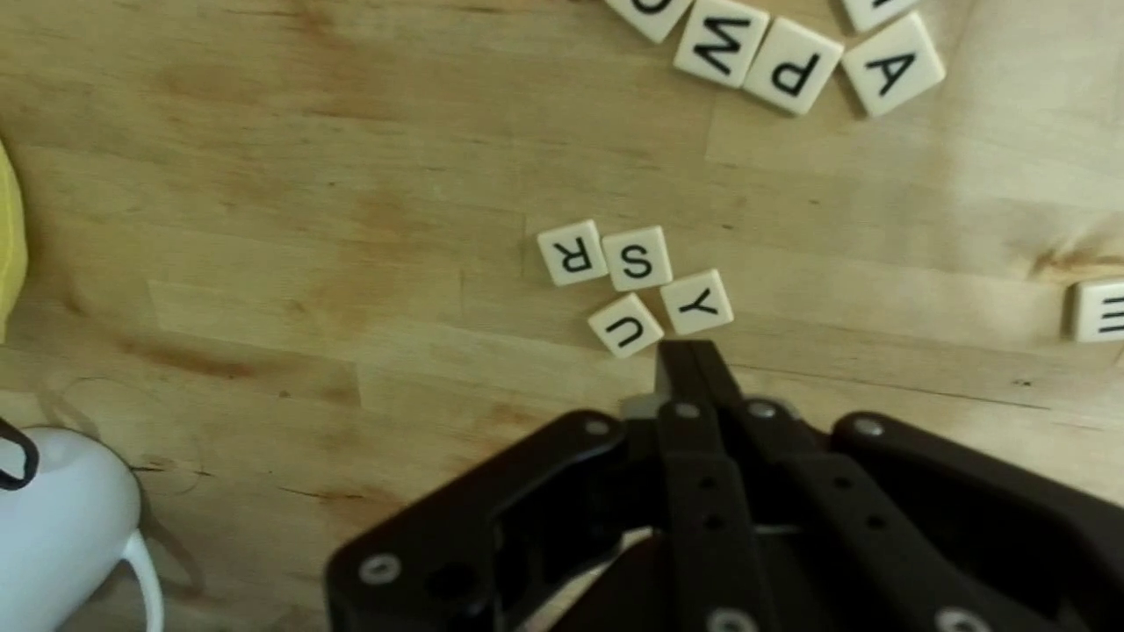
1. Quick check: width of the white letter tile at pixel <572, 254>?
1.8cm.
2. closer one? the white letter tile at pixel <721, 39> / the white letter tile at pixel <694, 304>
The white letter tile at pixel <721, 39>.
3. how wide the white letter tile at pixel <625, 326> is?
1.9cm.
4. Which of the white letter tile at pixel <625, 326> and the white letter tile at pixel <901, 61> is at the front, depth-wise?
The white letter tile at pixel <901, 61>.
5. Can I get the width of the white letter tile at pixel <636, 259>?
1.8cm.
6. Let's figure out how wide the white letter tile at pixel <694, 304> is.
1.9cm.
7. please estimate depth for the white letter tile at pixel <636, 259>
19.8cm.
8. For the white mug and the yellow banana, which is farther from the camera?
The white mug.
